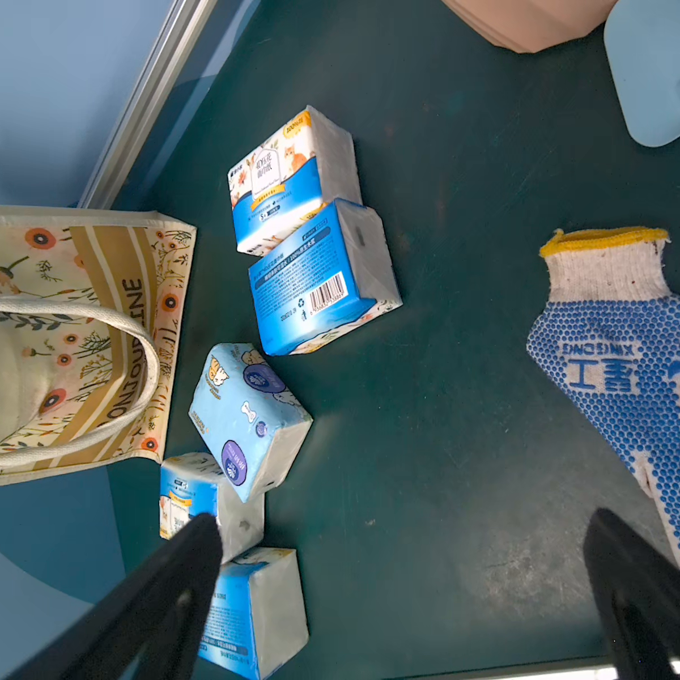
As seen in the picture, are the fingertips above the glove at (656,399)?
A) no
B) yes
A
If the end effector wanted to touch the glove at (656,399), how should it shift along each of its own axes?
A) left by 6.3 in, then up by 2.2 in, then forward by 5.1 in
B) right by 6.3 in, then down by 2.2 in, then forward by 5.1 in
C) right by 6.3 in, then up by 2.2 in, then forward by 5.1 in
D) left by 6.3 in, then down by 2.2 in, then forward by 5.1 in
B
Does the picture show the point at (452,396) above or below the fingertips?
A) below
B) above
B
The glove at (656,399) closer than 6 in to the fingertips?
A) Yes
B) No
B
